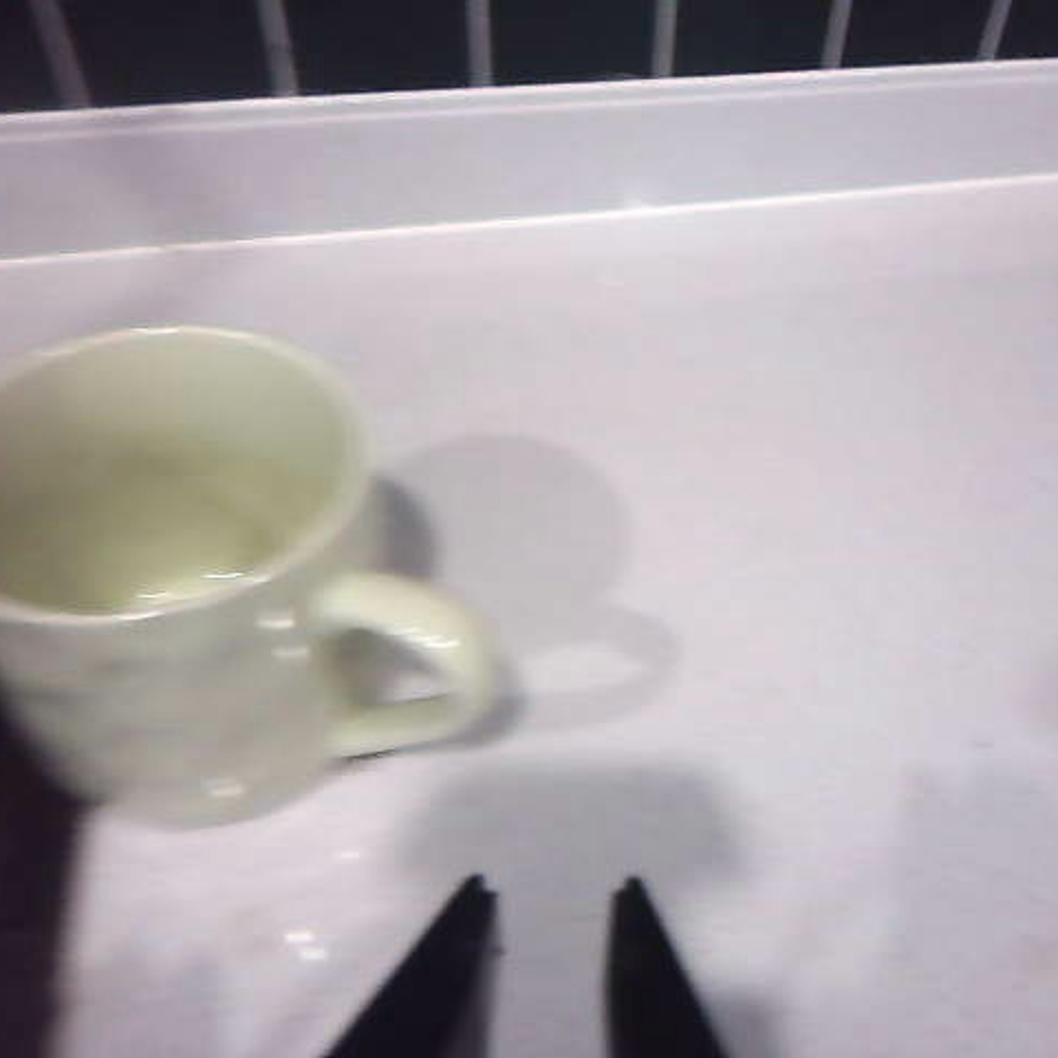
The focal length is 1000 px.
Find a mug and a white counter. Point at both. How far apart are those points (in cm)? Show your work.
Mug: pixel (155, 569), depth ≈ 28.6 cm
White counter: pixel (970, 505), depth ≈ 34.9 cm
Gap across the image ≈ 25.3 cm
Depth gap = 34.9 − 28.6 = 6.3 cm
Total distance = √(gap across the image² + depth gap²) = √(25.3² + 6.3²) = 26.1 cm
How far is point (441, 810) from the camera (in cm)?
26.1
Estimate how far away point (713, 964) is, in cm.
23.9
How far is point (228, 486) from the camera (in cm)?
27.2
